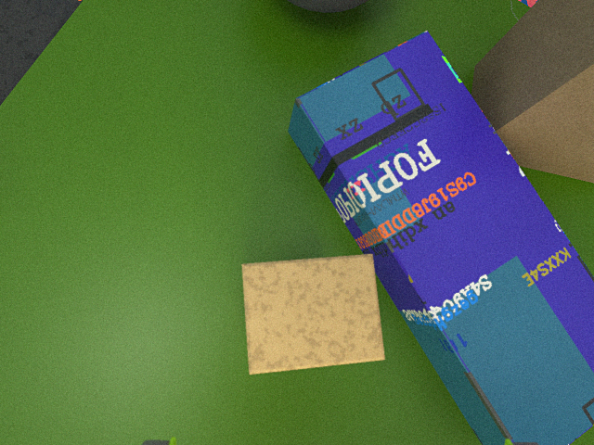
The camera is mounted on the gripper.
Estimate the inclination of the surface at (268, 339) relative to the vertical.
approximately 90 degrees
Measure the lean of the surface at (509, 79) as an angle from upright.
approximately 0 degrees
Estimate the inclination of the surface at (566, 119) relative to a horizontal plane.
approximately 90 degrees
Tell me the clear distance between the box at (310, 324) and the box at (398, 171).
approximately 2 cm
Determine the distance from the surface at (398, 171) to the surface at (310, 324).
approximately 8 cm
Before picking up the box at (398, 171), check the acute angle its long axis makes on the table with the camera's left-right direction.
approximately 59 degrees
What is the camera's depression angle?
approximately 78 degrees
